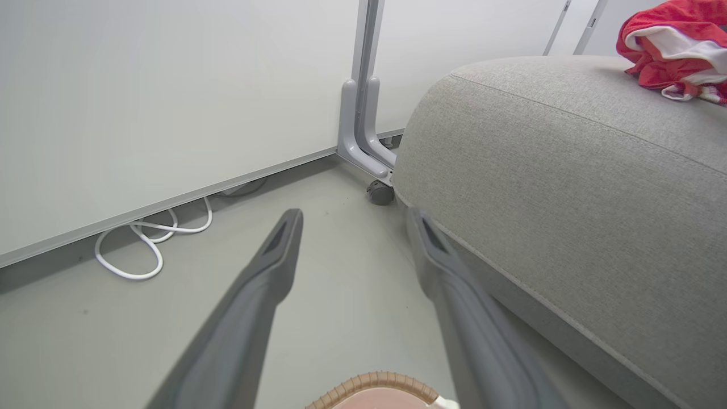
distance from the spot at pixel (x=388, y=78) to the grey wheeled leg seen at (x=364, y=124): 132 mm
depth at the sofa seen at (x=567, y=171): 290 mm
camera depth of the spot at pixel (x=388, y=78): 708 mm
proximity winner the grey wheeled leg seen at (x=364, y=124) vs the spot at pixel (x=364, y=360): the spot at pixel (x=364, y=360)
nearer of the spot at pixel (x=646, y=343) and the spot at pixel (x=67, y=234): the spot at pixel (x=646, y=343)
the spot at pixel (x=376, y=207) distance from lens: 656 mm
camera depth of the spot at pixel (x=447, y=193): 412 mm
range the sofa seen at (x=567, y=171) to the spot at pixel (x=613, y=309): 157 mm
